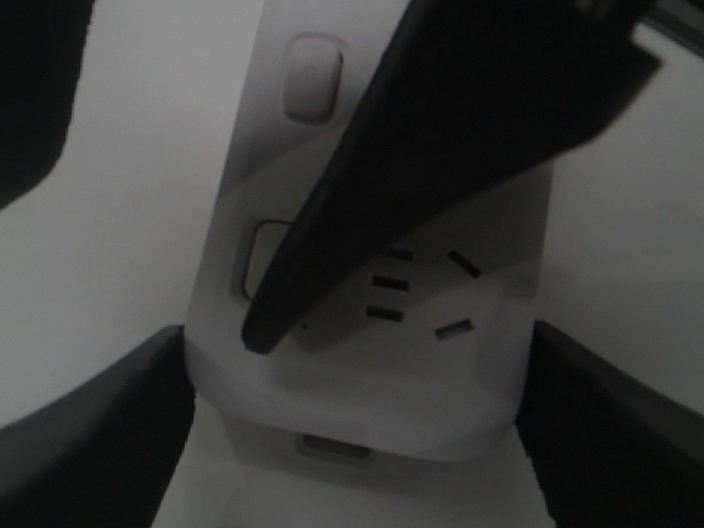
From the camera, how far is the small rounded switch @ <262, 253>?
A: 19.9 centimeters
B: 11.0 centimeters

B

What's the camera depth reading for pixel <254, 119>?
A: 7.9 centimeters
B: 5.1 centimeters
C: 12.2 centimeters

C

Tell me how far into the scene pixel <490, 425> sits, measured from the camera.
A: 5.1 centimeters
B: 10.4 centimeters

B

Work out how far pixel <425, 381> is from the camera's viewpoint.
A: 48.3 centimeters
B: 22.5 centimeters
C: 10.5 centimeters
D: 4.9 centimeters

C

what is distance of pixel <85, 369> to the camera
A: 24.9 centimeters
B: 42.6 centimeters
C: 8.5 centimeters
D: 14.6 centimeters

D

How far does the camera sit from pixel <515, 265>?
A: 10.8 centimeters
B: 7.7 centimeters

A

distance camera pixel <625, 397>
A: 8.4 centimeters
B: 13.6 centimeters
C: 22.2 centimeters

A

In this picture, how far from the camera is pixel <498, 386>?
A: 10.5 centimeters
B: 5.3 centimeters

A

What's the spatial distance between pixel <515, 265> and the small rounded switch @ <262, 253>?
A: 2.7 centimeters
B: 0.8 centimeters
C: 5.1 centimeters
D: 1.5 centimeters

C

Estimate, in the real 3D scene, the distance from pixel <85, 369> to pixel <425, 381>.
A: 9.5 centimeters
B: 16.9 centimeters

A

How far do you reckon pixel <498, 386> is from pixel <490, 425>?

0.7 centimeters

